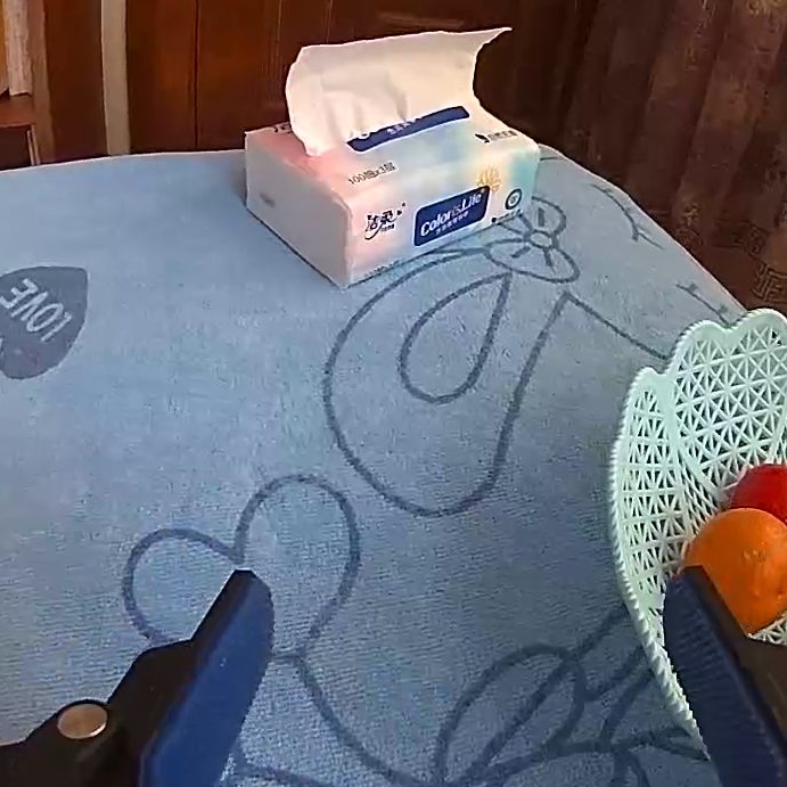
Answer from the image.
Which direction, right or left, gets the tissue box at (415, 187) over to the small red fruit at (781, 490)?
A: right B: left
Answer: A
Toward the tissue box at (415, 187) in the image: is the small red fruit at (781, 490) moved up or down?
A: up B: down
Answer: A
